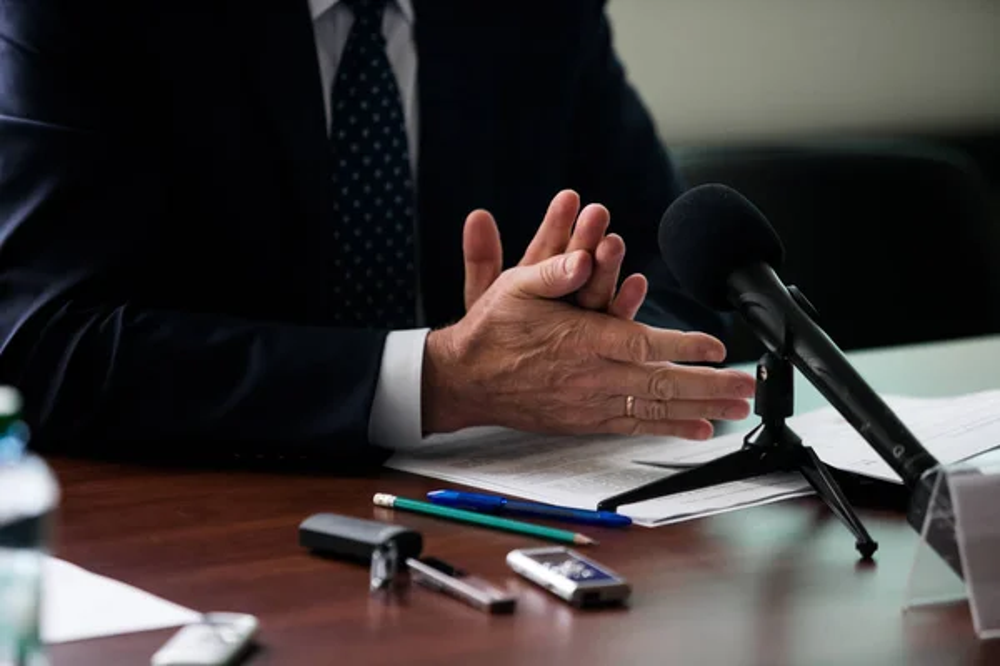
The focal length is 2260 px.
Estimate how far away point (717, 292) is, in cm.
141.5
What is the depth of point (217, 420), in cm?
158.6
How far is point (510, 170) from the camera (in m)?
2.02
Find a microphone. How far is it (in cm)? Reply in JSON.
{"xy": [790, 333], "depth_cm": 135.4}
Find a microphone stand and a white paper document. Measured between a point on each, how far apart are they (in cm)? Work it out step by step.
Microphone stand: at (764, 455), depth: about 146.0 cm
White paper document: at (584, 472), depth: about 152.3 cm
Difference across the image: about 11.5 cm
Depth difference = 152.3 - 146.0 = 6.3 cm
Straight-line distance = sqrt(difference across the image^2 + depth difference^2) = sqrt(11.5^2 + 6.3^2) = 13.1 cm
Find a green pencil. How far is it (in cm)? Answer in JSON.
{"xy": [482, 520], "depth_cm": 137.8}
